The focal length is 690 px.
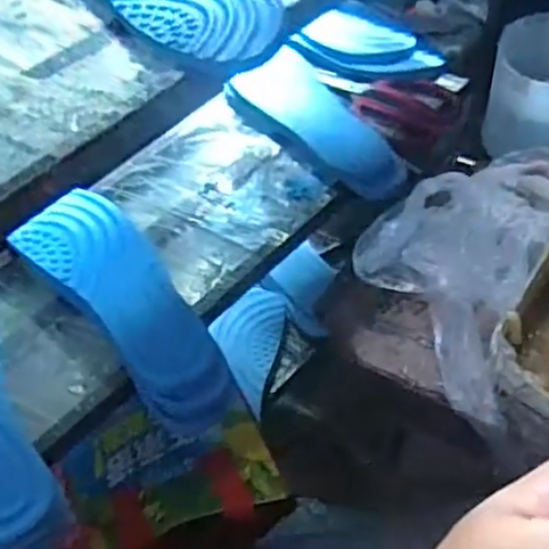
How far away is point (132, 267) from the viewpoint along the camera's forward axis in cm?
60.6

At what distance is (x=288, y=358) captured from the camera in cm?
78.6

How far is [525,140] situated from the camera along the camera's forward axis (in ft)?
1.947

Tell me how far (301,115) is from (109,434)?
35.1 cm

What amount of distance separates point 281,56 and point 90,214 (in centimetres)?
27.2

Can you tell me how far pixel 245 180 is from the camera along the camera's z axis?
68.0cm

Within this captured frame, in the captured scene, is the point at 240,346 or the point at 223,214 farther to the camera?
the point at 240,346

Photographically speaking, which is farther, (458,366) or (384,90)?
(384,90)

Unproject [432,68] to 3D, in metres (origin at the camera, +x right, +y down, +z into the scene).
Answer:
(0.160, -0.202, 0.725)

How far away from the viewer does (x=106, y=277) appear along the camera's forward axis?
59.1cm

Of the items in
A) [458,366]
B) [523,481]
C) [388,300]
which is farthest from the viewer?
[388,300]

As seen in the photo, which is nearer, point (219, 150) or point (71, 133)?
point (71, 133)

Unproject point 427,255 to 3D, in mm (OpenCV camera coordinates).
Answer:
(114, -13, 512)

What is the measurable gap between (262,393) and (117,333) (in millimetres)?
224

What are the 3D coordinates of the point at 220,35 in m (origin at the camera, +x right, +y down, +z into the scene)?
(-0.031, -0.143, 0.458)

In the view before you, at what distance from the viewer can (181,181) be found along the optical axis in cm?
68.7

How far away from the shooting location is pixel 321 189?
662 mm

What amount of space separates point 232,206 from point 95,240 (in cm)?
12.7

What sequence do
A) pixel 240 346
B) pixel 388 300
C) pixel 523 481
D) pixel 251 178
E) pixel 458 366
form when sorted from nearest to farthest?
pixel 523 481
pixel 458 366
pixel 388 300
pixel 251 178
pixel 240 346

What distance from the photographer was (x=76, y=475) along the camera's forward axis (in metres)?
0.543

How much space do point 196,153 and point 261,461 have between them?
1.010 ft

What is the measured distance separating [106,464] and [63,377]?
7.8 cm

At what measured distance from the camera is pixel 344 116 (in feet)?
2.269
